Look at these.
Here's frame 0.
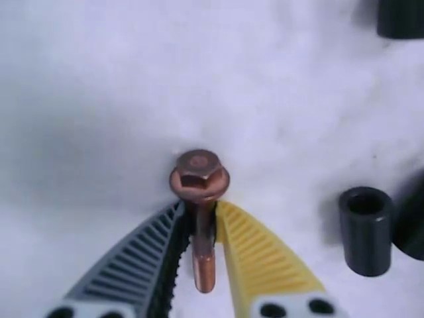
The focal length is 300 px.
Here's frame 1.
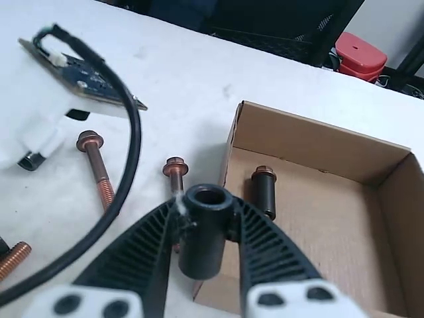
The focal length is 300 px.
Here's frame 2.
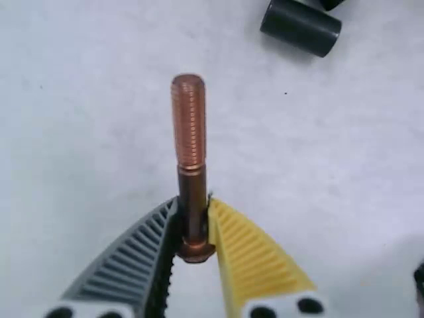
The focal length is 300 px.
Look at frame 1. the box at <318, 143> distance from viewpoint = 270 mm
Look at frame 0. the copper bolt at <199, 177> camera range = 98 mm
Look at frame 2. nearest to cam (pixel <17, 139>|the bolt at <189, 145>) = the bolt at <189, 145>
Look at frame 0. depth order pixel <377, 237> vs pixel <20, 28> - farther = pixel <377, 237>
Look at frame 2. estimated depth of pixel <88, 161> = 203 mm
